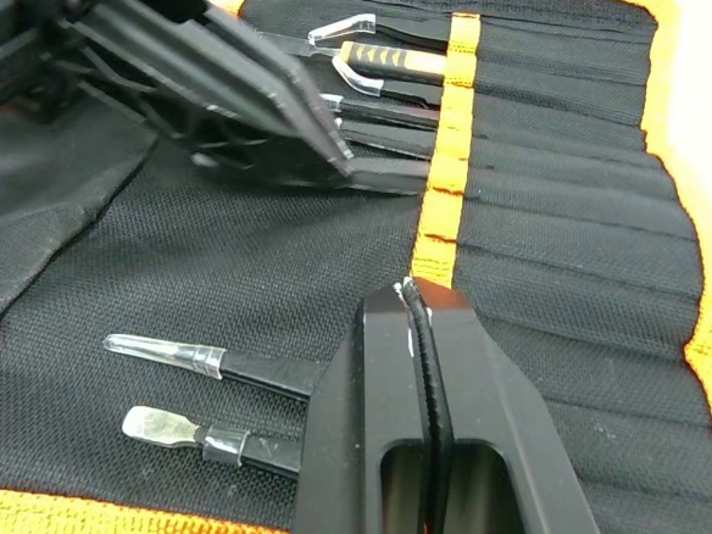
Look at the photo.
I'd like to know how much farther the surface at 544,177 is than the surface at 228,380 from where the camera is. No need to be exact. 35 mm
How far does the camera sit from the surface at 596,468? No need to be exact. 88 mm
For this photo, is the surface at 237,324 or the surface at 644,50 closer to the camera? the surface at 237,324
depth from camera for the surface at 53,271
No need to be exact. 115 mm
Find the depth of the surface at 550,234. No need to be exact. 118 mm
